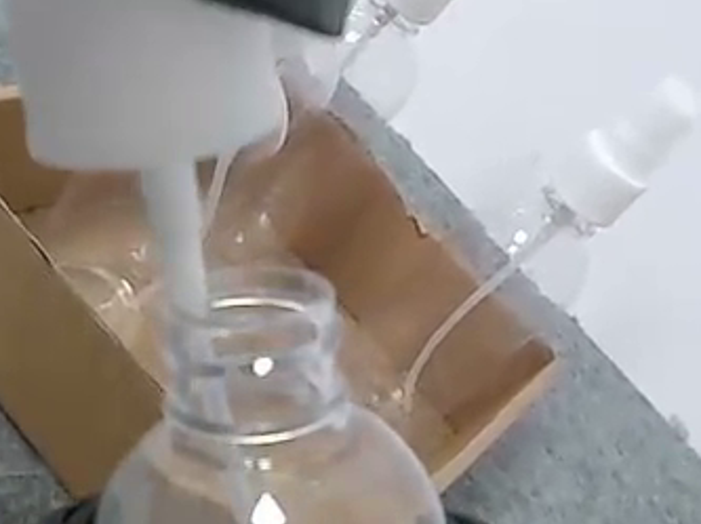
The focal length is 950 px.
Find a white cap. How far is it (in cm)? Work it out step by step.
Pixel: (601, 182)
Opposite edges: (610, 128), (653, 171)
Size in pixels = √((653 - 610)² + (171 - 128)²) = 61 px
Real size ≈ 1.6 cm
Depth = focal length × real size / size in pixels = 950 × 1.6 / 61 = 24.9 cm
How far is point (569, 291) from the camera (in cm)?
28.8
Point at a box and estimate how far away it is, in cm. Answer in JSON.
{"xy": [81, 392], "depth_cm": 22.8}
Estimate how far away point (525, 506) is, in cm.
35.6
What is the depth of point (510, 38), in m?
0.448
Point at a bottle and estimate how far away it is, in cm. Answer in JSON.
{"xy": [333, 504], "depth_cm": 11.1}
